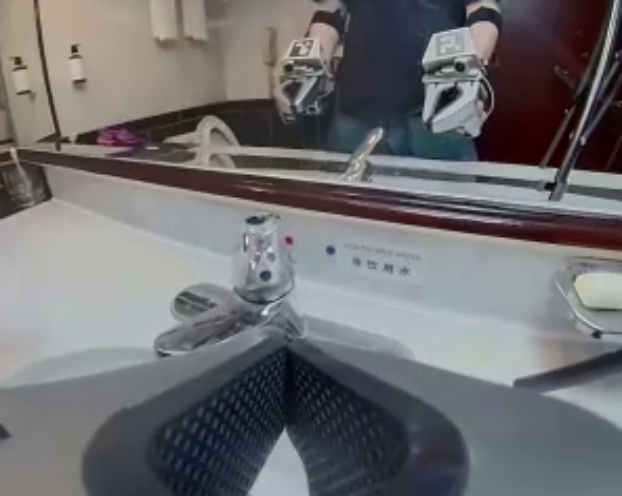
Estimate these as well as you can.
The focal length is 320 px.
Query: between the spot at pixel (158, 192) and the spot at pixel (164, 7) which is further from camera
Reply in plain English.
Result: Comparing the spot at pixel (158, 192) with the spot at pixel (164, 7), the object at greater depth is the spot at pixel (164, 7).
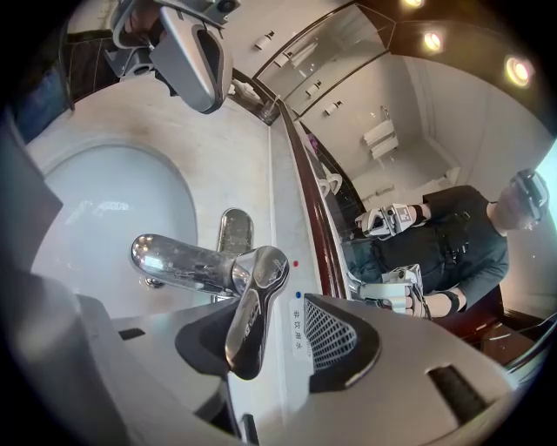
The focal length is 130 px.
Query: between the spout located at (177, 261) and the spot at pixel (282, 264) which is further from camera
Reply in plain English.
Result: Comparing the spout located at (177, 261) with the spot at pixel (282, 264), the object at greater depth is the spot at pixel (282, 264).
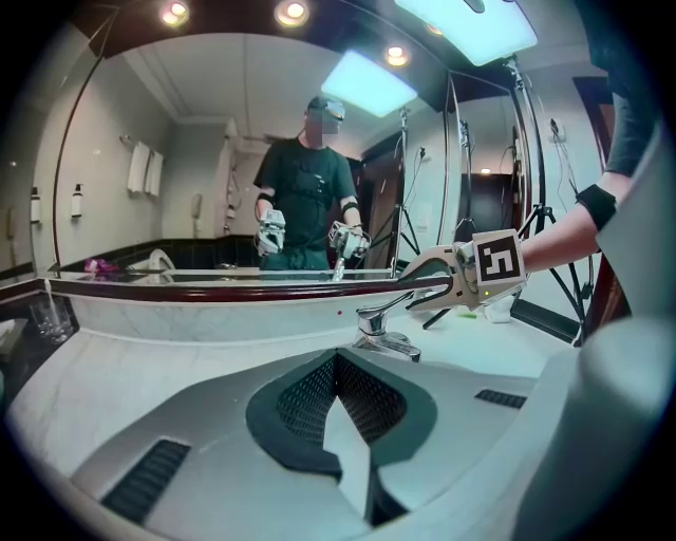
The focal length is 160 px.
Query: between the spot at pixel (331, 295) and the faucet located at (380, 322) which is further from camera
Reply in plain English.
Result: Comparing the spot at pixel (331, 295) with the faucet located at (380, 322), the object at greater depth is the spot at pixel (331, 295).
